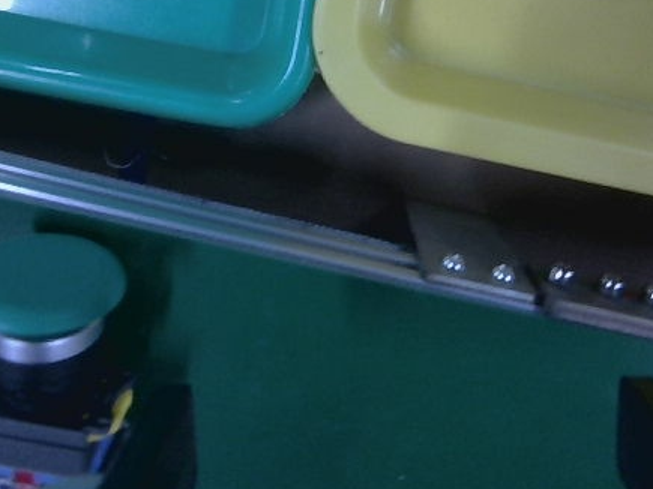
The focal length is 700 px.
* **remaining stroke from the jaw tips to the green cap (metres):** 0.025
* **the green cap lateral offset from the fingertips (metres):** 0.094 left
